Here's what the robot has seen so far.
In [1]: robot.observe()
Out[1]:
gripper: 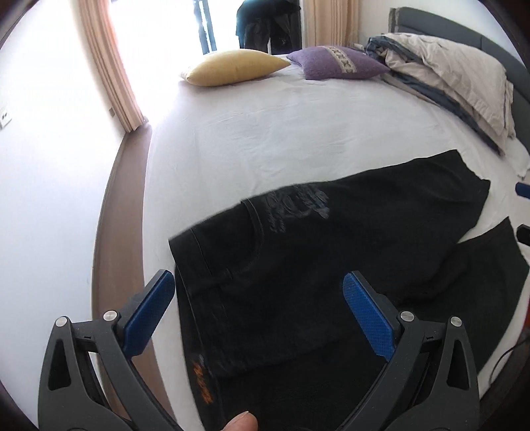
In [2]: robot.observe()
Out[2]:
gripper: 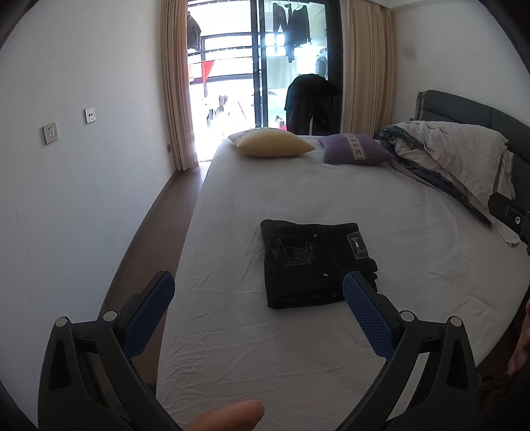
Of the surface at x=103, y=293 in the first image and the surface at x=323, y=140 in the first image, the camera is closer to the surface at x=323, y=140 in the first image.
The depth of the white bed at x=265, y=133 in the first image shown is fifty-three centimetres.
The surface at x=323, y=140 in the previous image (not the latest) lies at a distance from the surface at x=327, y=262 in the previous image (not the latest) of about thirty-six centimetres.
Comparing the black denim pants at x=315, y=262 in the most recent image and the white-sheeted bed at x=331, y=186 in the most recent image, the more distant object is the white-sheeted bed.
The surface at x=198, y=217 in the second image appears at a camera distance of fifty-four centimetres.
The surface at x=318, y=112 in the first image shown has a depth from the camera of fifty-nine centimetres.
